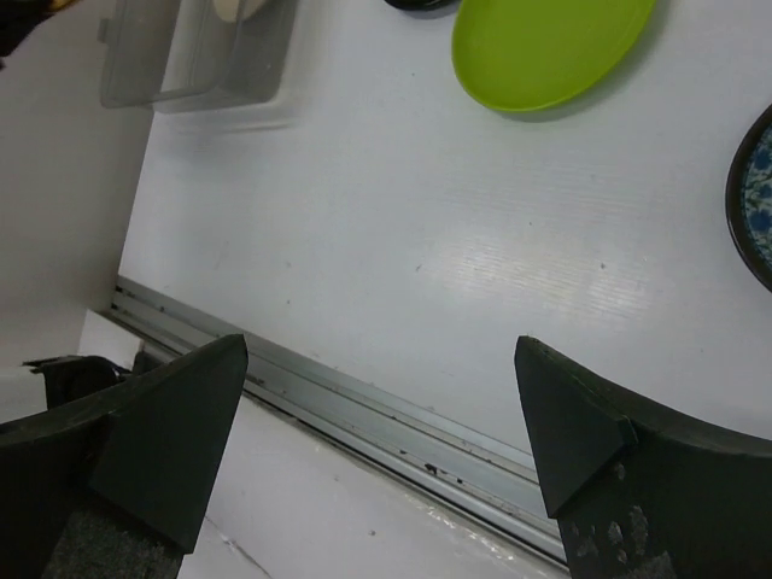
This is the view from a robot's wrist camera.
### In gripper-forward terms, how far away is the dark plate located at (749, 186) from the tips?
roughly 131 millimeters

### Is the gripper going to be short of the lime green plate located at (526, 54) even after moving 120 millimeters in the direction it points? Return a boolean.
true

### Lateral offset direction of the dark plate located at (749, 186) relative to the TCP: left or right?
right

### Which way is the lime green plate located at (526, 54) from the gripper, left or right?
right

